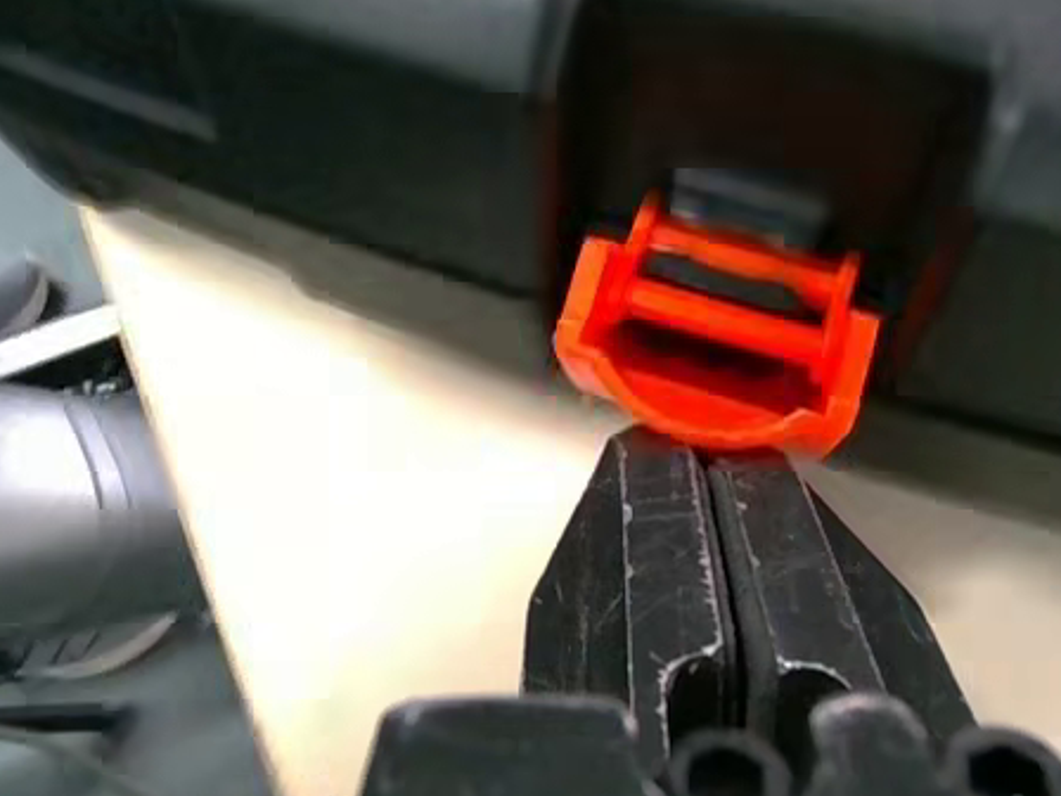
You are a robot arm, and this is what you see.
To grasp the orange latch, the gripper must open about 0.030m.
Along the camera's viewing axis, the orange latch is 0.092m out.
